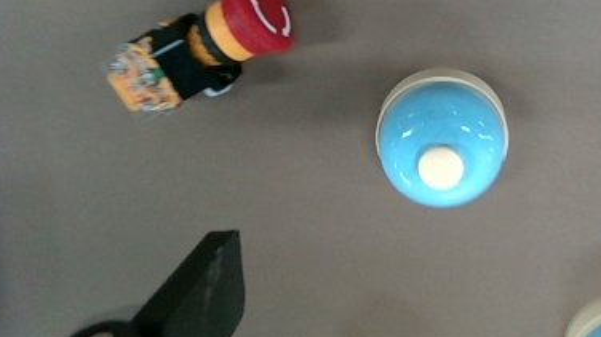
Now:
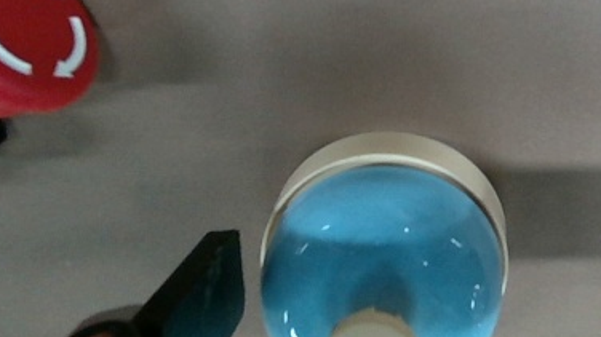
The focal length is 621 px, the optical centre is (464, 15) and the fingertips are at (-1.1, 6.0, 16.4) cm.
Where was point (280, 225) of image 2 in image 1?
[388, 112]
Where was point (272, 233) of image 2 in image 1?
[383, 117]
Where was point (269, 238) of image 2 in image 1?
[381, 120]
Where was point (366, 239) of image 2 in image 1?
[434, 117]
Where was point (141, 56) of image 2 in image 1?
[311, 28]
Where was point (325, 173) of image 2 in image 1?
[411, 87]
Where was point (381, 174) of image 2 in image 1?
[441, 86]
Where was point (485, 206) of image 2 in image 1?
[494, 104]
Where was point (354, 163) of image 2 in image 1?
[426, 82]
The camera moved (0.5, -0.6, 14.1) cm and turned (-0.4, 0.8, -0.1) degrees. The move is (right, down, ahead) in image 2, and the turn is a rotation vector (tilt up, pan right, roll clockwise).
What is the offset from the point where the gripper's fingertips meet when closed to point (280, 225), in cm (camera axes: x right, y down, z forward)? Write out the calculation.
Same point in image 1: (388, 112)
Lens distortion: small
Without the rotation = (388, 112) rotated by (0.4, -0.8, 0.1) degrees = (379, 108)
Disparity in y = 108 - 225 = -117 px
Pixels from centre = 108 - 15 = 93 px
Depth = (focal length × move down - pixels from centre × move ahead) / disparity = (621 × (-0.6) - 93 × 14.1) / (-117) = (-372.6 - 1311.3) / (-117) = -1683.9 / (-117) = 14.4 cm
Right of the camera = (x - centre x) × depth / focal length = (280 - 464) × 14.4 / 621 = -4.3 cm
Down from the camera = (y - centre y) × depth / focal length = (225 - 15) × 14.4 / 621 = 4.9 cm
From the fingertips = (right, down, depth) - fingertips = (-4.3, 4.9, 14.4) - (-1.1, 6.0, 16.4) = (-3.2, -1.1, -2.0) cm
Between the fingers? maybe
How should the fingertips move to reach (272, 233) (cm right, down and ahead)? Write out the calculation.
Same point in image 1: (383, 117)
Lens distortion: small
Without the rotation = (383, 117) rotated by (0.4, -0.8, 0.1) degrees = (374, 113)
Disparity in y = 113 - 233 = -120 px
Pixels from centre = 113 - 15 = 98 px
Depth = (focal length × move down - pixels from centre × move ahead) / disparity = (621 × (-0.6) - 98 × 14.1) / (-120) = (-372.6 - 1381.8) / (-120) = -1754.4 / (-120) = 14.6 cm
Right of the camera = (x - centre x) × depth / focal length = (272 - 464) × 14.6 / 621 = -4.5 cm
Down from the camera = (y - centre y) × depth / focal length = (233 - 15) × 14.6 / 621 = 5.1 cm
From the fingertips = (right, down, depth) - fingertips = (-4.5, 5.1, 14.6) - (-1.1, 6.0, 16.4) = (-3.4, -0.9, -1.8) cm
Between the fingers? maybe
